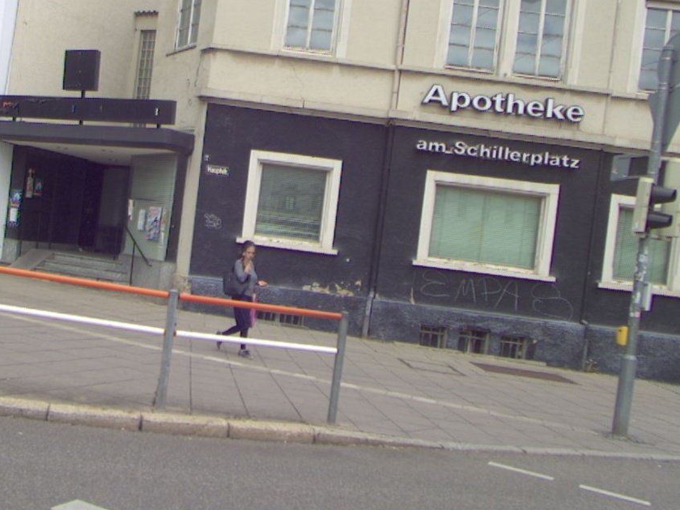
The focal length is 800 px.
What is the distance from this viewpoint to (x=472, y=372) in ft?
44.9

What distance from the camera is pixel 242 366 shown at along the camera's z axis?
10117mm

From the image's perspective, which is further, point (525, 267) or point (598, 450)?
point (525, 267)

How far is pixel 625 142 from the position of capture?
1666 centimetres

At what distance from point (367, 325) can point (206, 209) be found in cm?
385

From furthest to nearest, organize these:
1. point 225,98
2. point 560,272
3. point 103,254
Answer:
point 103,254, point 560,272, point 225,98

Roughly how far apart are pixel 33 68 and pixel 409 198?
9.41 meters

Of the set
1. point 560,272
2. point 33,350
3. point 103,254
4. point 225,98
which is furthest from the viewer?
point 103,254

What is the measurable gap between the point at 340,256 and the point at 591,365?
5324 mm

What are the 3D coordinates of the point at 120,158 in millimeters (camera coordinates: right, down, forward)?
(-5245, -2223, 18498)

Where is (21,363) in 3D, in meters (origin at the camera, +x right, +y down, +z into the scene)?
(-3.19, 1.05, 7.63)

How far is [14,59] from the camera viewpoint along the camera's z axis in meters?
17.5

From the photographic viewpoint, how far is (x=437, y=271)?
16204mm

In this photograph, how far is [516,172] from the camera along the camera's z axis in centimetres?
1643

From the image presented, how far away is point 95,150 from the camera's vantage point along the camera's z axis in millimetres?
17337

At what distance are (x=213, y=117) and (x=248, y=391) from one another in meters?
8.55

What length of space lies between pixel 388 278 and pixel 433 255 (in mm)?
1049

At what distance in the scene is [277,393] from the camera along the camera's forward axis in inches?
328

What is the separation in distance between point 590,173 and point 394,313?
4.64 meters

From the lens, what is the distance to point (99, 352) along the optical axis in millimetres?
9253

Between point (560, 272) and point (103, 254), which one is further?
point (103, 254)

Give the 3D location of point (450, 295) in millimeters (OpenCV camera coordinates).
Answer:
(2105, 762, 16303)

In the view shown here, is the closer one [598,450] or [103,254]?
[598,450]
